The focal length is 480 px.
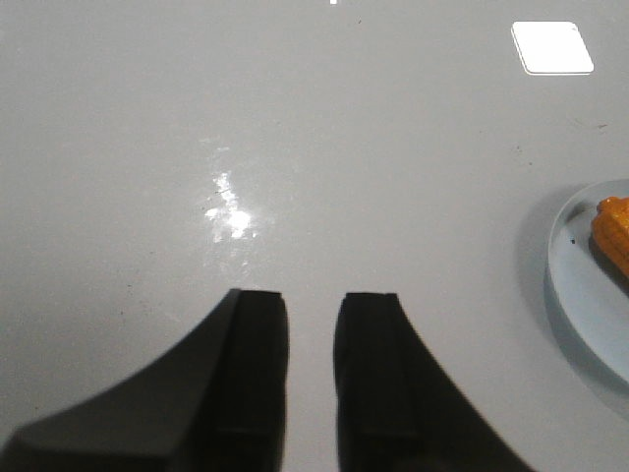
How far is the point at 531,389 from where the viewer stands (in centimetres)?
33.7

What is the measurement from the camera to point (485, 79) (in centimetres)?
48.5

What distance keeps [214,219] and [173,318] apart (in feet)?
0.276

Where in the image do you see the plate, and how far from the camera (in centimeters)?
(580,285), 37.6 centimeters

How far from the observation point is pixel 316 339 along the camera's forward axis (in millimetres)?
345

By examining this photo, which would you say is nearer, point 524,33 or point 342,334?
point 342,334

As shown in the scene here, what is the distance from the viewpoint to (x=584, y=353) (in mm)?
351

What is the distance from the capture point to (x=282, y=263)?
37.3cm

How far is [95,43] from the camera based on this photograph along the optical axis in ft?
1.575

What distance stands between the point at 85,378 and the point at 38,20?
1.220ft

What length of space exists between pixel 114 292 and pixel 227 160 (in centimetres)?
14.1

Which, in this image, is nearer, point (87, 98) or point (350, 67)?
point (87, 98)

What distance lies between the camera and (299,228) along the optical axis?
389 mm

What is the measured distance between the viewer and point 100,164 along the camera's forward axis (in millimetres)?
409

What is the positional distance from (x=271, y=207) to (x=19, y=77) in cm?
27.5

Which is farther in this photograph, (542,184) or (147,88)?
(147,88)

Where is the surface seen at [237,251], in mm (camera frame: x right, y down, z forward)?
(-61, 29, 376)

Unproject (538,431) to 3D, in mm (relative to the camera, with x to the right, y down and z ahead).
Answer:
(148, 144, 324)
